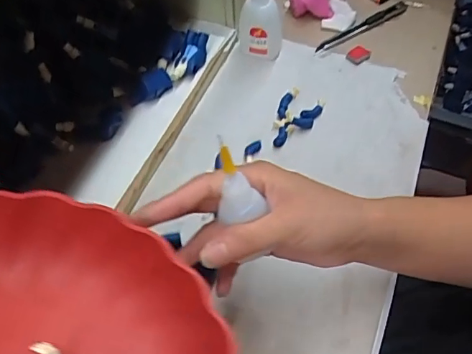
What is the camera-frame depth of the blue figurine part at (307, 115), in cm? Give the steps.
Edges: (318, 103), (301, 129)
Actual size across the line of sight ≈ 3.0 cm
Apparent size = √((318 - 301)² + (129 - 103)²) = 31 px
Focal length ≈ 470 px
Depth = focal length × actual size / apparent size = 470 × 3.0 / 31 = 45.5 cm
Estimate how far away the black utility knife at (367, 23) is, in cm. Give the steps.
Edges: (315, 50), (407, 4)
Actual size across the line of sight ≈ 11.6 cm
Apparent size = √((407 - 315)² + (50 - 4)²) = 103 px
Depth = focal length × actual size / apparent size = 470 × 11.6 / 103 = 52.9 cm
